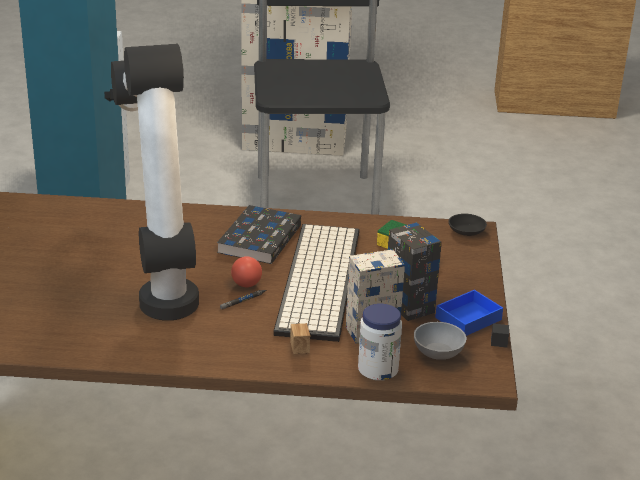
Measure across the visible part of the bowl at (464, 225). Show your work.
Actual size ≈ 8.4 cm
Opposite edges: (449, 225), (486, 225)
Apparent size = 486 - 449 = 37 px
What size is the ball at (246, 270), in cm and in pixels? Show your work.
Actual size ≈ 6.2 cm
Opposite edges: (246, 256), (246, 286)
Apparent size = 286 - 256 = 30 px
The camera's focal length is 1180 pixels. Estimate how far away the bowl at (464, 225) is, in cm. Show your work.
Distance from the camera = focal length × actual size / apparent size = 1180 × 8.4 / 37 = 267.9 cm
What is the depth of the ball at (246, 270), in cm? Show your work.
Distance from the camera = focal length × actual size / apparent size = 1180 × 6.2 / 30 = 243.9 cm
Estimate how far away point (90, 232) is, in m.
2.638
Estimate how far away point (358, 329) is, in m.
2.278
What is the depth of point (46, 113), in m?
3.286
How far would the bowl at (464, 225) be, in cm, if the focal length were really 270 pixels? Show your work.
Distance from the camera = focal length × actual size / apparent size = 270 × 8.4 / 37 = 61.3 cm
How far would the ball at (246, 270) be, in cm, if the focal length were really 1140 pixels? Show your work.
Distance from the camera = focal length × actual size / apparent size = 1140 × 6.2 / 30 = 235.6 cm
